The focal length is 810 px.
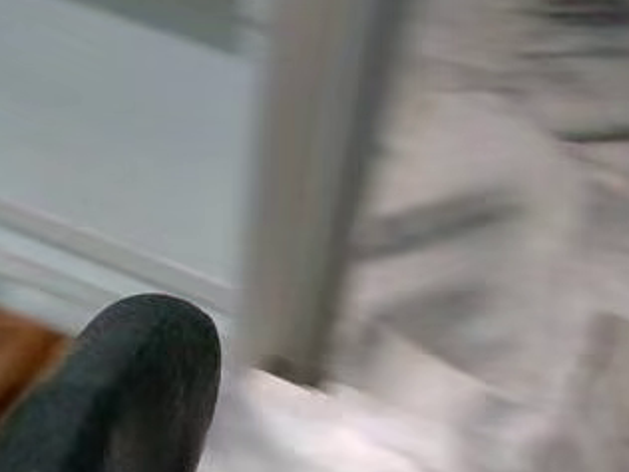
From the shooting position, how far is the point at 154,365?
0.279ft

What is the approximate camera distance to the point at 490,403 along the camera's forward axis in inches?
41.34

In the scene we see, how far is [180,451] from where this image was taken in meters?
0.095

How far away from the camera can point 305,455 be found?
0.952 metres

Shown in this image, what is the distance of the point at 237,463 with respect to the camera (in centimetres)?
93.3

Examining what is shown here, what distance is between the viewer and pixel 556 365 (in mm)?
1118

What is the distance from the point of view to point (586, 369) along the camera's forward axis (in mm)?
1120

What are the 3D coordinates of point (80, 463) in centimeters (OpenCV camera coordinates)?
(-1.9, 1.9, 6.5)

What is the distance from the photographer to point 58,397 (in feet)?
0.243

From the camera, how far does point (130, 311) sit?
9.4 cm
